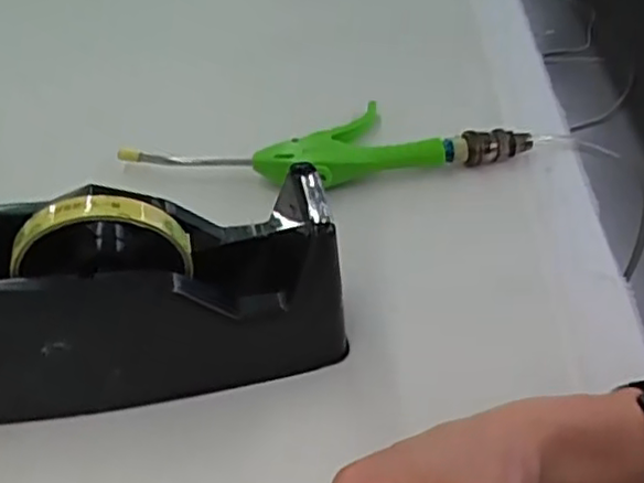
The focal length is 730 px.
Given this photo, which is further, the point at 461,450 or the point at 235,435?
the point at 235,435

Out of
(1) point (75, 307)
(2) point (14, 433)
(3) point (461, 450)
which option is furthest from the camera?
(2) point (14, 433)

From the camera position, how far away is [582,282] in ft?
1.434

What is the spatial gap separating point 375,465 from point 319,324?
115 mm

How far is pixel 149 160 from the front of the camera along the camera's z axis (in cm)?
49.4

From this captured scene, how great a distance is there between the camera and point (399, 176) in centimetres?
49.6

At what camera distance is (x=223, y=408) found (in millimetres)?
379

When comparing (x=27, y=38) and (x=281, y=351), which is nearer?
(x=281, y=351)

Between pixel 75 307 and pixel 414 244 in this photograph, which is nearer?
pixel 75 307

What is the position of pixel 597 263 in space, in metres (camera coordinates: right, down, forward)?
(0.167, 0.013, 0.444)

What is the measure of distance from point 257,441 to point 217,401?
29mm

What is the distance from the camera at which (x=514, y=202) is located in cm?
48.6

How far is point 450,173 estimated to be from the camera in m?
0.505

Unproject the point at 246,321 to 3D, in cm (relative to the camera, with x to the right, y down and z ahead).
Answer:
(-3.7, 3.9, 35.8)

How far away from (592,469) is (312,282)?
0.148m

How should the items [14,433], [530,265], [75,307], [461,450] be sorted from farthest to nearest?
[530,265] → [14,433] → [75,307] → [461,450]

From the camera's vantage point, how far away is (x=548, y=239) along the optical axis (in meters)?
0.461

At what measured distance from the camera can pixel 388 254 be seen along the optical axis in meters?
0.458

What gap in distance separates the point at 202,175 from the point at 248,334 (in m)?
0.163

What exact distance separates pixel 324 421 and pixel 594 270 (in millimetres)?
188

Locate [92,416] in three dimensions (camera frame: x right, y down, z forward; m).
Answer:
(-0.116, 0.088, 0.369)

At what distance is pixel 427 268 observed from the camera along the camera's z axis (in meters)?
0.457

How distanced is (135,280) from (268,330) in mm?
71
